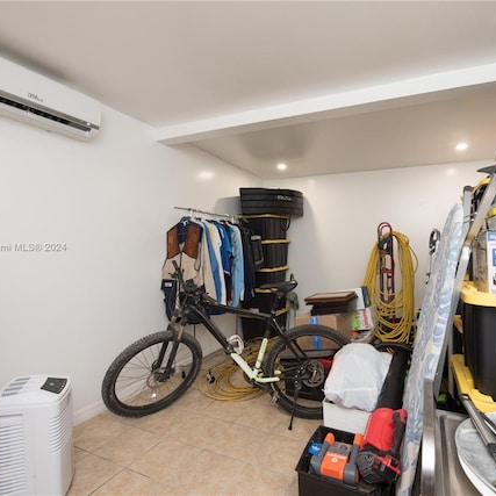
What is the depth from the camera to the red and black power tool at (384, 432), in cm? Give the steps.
Edge pixels: (384, 407), (384, 452)
Actual size parallel to the image plane: about 19.6 cm
Size in pixels = 452 - 407 = 45 px
Focal length: about 280 px
Distance = focal length * actual size / size in pixels = 280 * 19.6 / 45 = 122.0 cm
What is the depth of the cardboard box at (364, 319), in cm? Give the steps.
Edge pixels: (363, 308), (363, 331)
Actual size parallel to the image plane: about 23.8 cm
Size in pixels = 331 - 308 = 23 px
Distance = focal length * actual size / size in pixels = 280 * 23.8 / 23 = 289.7 cm
